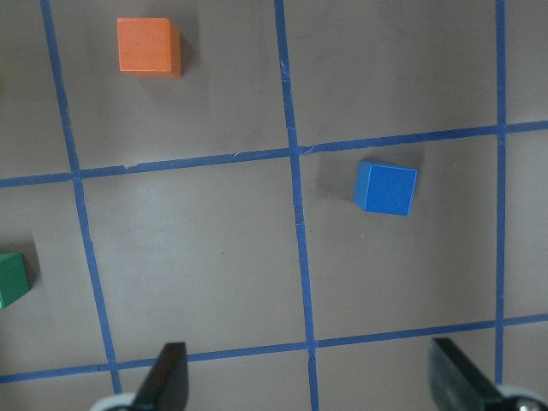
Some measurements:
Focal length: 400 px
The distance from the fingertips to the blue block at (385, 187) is 28.0 cm.
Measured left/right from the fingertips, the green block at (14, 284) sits 30.4 cm to the left.
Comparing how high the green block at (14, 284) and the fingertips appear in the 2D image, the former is higher.
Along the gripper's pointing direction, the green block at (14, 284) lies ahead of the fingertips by 27.6 cm.
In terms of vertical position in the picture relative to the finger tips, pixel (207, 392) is further down.
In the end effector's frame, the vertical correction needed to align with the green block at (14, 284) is 6.2 cm down.
